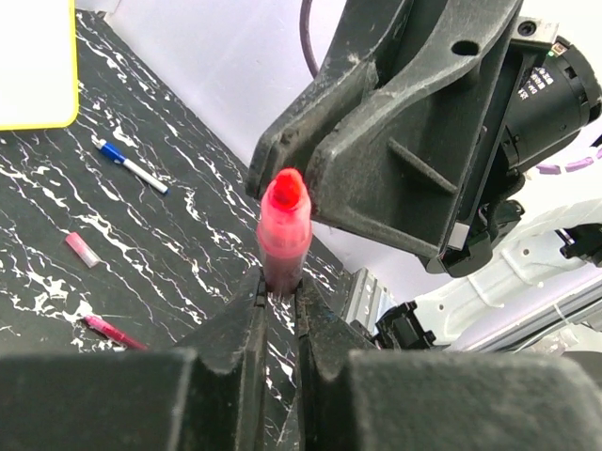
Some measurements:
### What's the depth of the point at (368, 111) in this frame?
Roughly 94 millimetres

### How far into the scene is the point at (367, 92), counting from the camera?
Roughly 118 millimetres

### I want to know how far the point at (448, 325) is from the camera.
Roughly 521 millimetres

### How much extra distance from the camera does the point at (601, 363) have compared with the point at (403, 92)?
Roughly 2412 millimetres

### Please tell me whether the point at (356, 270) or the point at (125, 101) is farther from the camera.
The point at (356, 270)

